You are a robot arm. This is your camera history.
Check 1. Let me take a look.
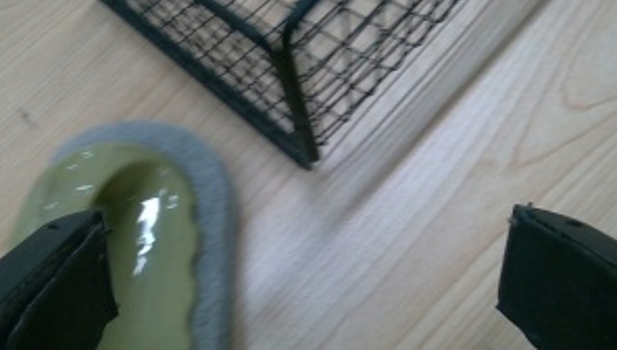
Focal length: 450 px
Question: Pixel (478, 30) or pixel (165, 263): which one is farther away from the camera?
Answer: pixel (478, 30)

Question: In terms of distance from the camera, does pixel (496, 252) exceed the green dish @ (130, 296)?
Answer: yes

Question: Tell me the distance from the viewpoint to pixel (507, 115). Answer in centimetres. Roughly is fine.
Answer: ~17 centimetres

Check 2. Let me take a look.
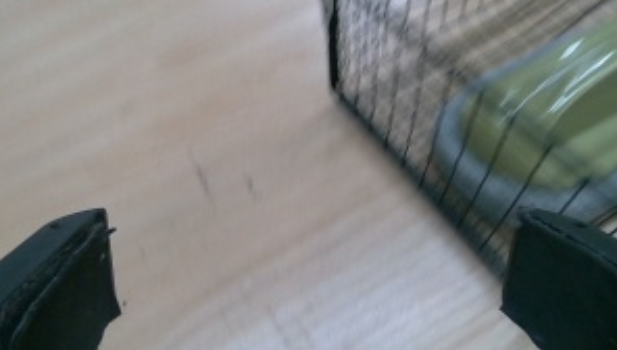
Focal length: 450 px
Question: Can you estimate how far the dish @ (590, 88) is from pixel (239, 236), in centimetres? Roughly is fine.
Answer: ~16 centimetres

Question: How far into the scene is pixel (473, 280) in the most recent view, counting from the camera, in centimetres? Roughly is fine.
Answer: ~20 centimetres

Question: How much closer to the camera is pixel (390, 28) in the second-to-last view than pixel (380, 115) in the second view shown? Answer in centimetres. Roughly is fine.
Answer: 7 centimetres

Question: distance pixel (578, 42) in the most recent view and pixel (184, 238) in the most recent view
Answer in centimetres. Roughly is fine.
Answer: ~20 centimetres

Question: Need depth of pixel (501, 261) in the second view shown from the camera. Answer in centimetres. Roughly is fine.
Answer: ~19 centimetres

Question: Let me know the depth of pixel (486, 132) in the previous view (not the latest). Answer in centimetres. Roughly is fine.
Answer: ~17 centimetres

